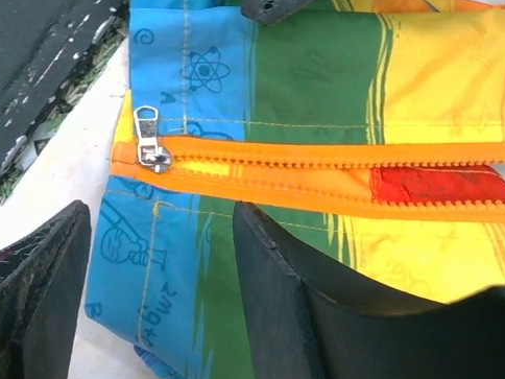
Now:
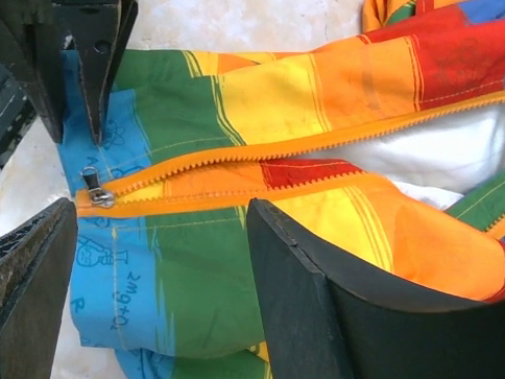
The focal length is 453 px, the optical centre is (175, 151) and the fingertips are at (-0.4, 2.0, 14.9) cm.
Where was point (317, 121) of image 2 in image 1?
[499, 123]
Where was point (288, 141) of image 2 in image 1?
[444, 145]
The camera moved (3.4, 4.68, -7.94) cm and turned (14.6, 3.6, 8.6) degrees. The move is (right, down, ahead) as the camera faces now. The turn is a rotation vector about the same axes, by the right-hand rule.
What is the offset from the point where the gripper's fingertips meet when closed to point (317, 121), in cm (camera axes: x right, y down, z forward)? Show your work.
In image 1: (499, 123)
Lens distortion: small
Corrected for the turn = (499, 123) rotated by (-14.6, -3.6, -8.6) degrees = (460, 193)
Shift in x = 460 - 317 = 143 px
Pixels from centre = 460 - 175 = 285 px
Depth = (focal length × move right - pixels from centre × move ahead) / shift = (453 × 3.4 - 285 × (-7.94)) / 143 = (1540.2 - (-2262.9)) / 143 = 3803.1 / 143 = 26.6 cm
Right of the camera = (x - centre x) × depth / focal length = (317 - 175) × 26.6 / 453 = 8.3 cm
Down from the camera = (y - centre y) × depth / focal length = (121 - 151) × 26.6 / 453 = -1.8 cm
Offset = (right, down, depth) - fingertips = (8.3, -1.8, 26.6) - (-0.4, 2.0, 14.9) = (8.7, -3.8, 11.7) cm
Between the fingers? no
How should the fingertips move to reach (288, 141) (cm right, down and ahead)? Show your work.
In image 1: (444, 145)
Lens distortion: small
Corrected for the turn = (444, 145) rotated by (-14.6, -3.6, -8.6) degrees = (416, 222)
Shift in x = 416 - 288 = 128 px
Pixels from centre = 416 - 175 = 241 px
Depth = (focal length × move right - pixels from centre × move ahead) / shift = (453 × 3.4 - 241 × (-7.94)) / 128 = (1540.2 - (-1913.54)) / 128 = 3453.74 / 128 = 27.0 cm
Right of the camera = (x - centre x) × depth / focal length = (288 - 175) × 27.0 / 453 = 6.7 cm
Down from the camera = (y - centre y) × depth / focal length = (141 - 151) × 27.0 / 453 = -0.6 cm
Offset = (right, down, depth) - fingertips = (6.7, -0.6, 27.0) - (-0.4, 2.0, 14.9) = (7.1, -2.6, 12.1) cm
Between the fingers? no
